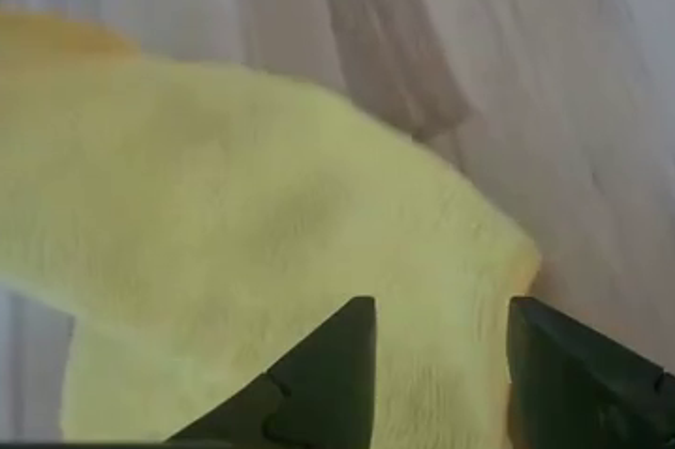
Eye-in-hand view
tool tip to the towel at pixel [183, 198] along axis: 6.9 cm
the towel lateral offset relative to the gripper: left 6.8 cm
